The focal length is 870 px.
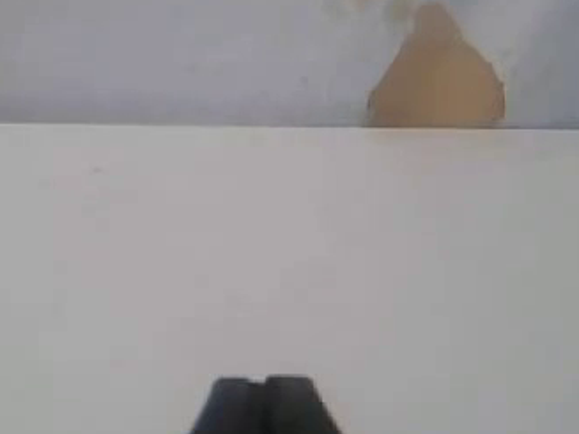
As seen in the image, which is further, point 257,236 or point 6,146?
point 6,146

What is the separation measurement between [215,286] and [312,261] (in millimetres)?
65

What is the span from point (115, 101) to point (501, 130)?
0.335 meters

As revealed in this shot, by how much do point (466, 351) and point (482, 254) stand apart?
4.00 inches

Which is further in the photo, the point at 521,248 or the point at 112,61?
the point at 112,61

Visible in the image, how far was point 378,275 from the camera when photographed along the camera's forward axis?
51.9cm

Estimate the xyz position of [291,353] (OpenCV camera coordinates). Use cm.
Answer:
(0.1, 7.0, 45.1)

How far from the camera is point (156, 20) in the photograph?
2.359 feet

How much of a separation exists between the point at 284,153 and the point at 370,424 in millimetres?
313

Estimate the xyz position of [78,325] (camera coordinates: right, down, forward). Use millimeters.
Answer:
(-114, 59, 471)

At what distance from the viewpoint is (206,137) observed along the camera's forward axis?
2.332ft

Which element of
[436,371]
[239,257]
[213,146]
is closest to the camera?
[436,371]

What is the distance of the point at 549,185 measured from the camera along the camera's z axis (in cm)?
62.4

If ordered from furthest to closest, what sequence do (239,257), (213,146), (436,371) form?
(213,146)
(239,257)
(436,371)

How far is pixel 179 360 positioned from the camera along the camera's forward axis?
0.444m

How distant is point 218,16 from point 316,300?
1.043ft

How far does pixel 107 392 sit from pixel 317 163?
11.49 inches

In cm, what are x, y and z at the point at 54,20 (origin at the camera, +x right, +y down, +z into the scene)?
(-19.7, -16.4, 71.8)

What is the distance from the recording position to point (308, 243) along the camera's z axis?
21.69 inches

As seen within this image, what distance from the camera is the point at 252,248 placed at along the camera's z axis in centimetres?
54.6

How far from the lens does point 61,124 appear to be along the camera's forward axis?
2.489 ft

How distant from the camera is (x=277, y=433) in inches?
3.87

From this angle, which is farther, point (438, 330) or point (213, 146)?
point (213, 146)
